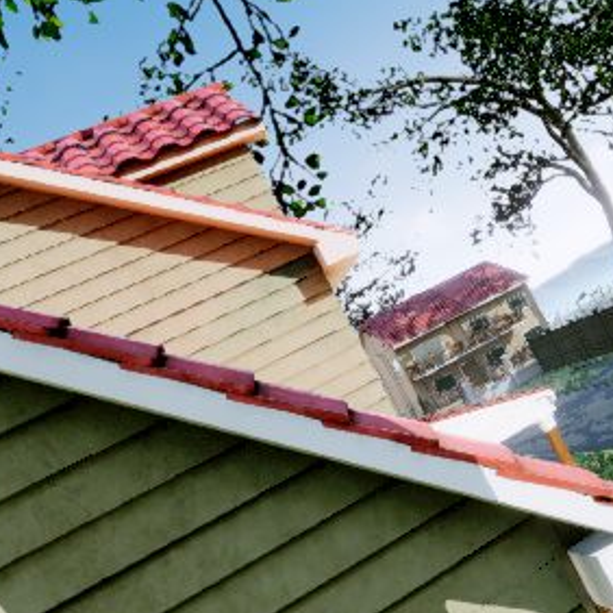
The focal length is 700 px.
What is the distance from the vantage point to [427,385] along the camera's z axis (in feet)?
177

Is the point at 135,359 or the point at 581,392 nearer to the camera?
the point at 135,359

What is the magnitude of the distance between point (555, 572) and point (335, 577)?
43.6 inches

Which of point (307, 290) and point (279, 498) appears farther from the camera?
point (307, 290)

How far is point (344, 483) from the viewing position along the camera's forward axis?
3.23 m

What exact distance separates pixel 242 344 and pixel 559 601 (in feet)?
18.4

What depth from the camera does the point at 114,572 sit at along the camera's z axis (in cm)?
302

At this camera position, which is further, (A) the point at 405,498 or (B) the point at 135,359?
(A) the point at 405,498

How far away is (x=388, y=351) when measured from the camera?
183ft

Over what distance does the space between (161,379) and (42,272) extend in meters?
5.81

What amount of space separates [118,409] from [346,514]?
1.14 metres

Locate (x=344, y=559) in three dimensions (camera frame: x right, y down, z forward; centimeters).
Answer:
(18, 119, 315)

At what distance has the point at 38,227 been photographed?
8363mm

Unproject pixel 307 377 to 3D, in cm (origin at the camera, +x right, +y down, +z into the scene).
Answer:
(5, 88, 836)

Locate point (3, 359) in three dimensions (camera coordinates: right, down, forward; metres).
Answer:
(-1.17, 0.23, 2.89)

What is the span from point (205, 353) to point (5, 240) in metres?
2.48

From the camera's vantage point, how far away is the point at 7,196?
27.6 ft

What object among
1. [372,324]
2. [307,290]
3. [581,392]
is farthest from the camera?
[372,324]

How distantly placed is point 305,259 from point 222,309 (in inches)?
46.6

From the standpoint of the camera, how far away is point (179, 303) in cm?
837

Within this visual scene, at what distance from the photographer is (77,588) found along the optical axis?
9.81 feet

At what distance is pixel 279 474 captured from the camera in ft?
10.5

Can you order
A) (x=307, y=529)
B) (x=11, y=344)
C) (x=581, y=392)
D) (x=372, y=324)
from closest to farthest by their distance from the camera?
(x=11, y=344), (x=307, y=529), (x=581, y=392), (x=372, y=324)
